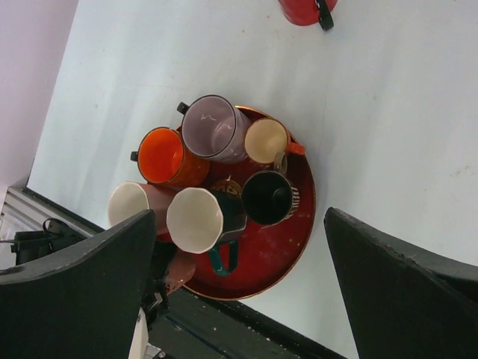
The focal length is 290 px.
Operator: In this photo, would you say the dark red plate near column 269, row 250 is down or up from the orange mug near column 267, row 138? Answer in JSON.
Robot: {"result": "down"}
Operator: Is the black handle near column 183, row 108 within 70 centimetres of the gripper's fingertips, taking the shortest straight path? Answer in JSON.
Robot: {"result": true}
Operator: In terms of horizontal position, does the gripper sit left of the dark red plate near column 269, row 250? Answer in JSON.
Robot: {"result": true}
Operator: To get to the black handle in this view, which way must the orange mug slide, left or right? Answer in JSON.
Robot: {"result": "left"}
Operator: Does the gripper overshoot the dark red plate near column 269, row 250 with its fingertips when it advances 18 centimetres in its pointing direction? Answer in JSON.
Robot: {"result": true}
